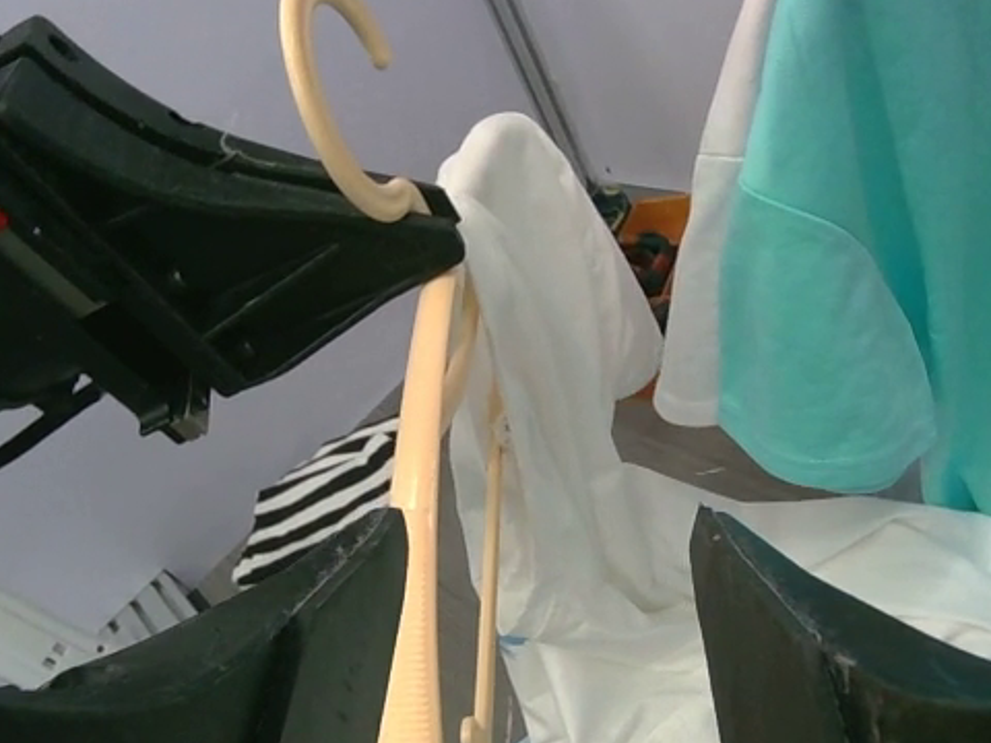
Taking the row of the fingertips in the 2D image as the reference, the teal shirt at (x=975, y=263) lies above it.
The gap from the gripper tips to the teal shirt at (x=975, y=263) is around 29.8 centimetres.
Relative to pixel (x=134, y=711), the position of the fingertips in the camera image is higher.
